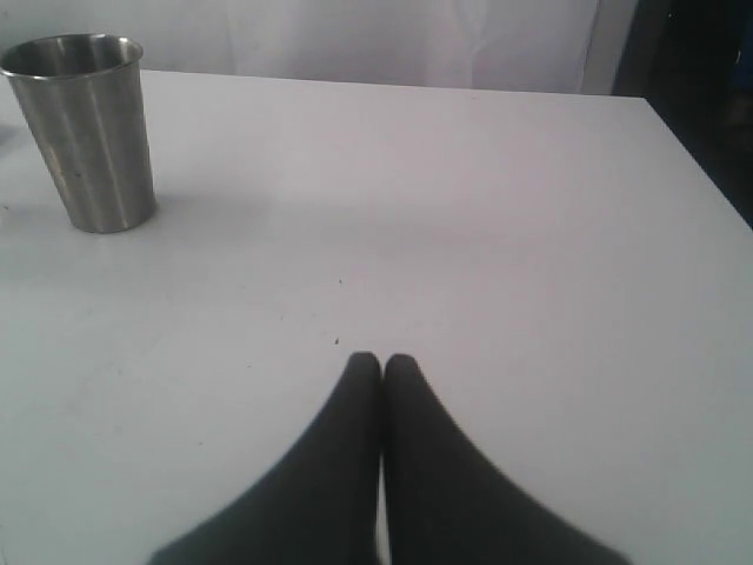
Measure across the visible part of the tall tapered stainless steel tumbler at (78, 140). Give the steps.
Physical size: about 13.6 cm
Edge pixels: (69, 36), (86, 231)
Apparent size = sqrt((86 - 69)^2 + (231 - 36)^2) = 196 px
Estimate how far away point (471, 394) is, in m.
0.317
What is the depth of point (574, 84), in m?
0.755
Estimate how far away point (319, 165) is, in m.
0.534
